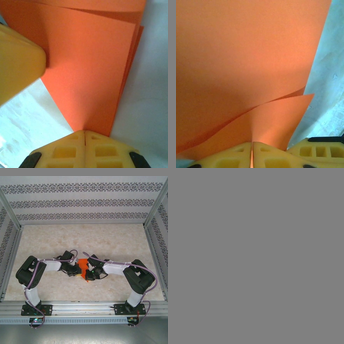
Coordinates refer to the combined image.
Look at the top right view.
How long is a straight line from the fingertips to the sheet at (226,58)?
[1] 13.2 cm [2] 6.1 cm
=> 2
